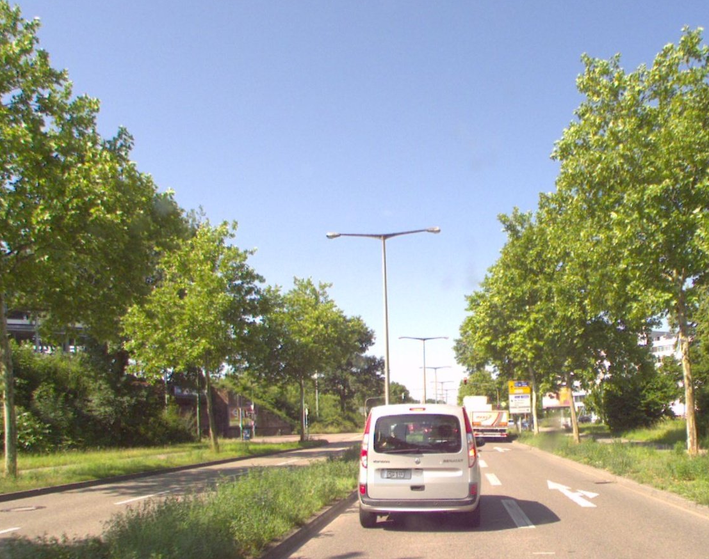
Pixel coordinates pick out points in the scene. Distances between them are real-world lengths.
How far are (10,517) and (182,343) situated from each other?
687 inches

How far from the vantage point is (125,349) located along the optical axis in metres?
37.9

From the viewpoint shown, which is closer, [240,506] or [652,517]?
[240,506]

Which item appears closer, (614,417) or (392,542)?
(392,542)

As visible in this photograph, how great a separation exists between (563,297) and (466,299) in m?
19.4

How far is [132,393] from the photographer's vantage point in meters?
41.9

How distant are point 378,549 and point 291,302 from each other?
1675 inches

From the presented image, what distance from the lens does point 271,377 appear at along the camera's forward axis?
49738mm

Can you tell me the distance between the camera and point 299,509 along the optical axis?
324 inches

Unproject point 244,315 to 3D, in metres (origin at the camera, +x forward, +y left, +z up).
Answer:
(33.89, 5.57, -1.97)

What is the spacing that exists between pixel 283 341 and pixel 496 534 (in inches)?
1625

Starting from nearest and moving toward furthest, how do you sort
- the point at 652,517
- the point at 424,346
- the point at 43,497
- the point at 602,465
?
1. the point at 652,517
2. the point at 43,497
3. the point at 602,465
4. the point at 424,346

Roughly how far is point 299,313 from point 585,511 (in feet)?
136

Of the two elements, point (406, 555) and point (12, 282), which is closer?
point (406, 555)

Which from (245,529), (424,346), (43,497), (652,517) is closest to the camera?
(245,529)

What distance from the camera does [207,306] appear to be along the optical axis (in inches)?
1137

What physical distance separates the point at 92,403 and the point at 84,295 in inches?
871

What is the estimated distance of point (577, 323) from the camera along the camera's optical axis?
26.7 meters

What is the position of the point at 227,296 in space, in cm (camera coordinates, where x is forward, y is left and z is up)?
(2888, 547, -86)

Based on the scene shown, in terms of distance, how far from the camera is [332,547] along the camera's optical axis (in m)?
7.08

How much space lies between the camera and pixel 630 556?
597cm

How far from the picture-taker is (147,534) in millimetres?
5602

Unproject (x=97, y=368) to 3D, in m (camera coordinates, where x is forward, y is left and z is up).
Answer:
(41.93, 16.28, -5.86)
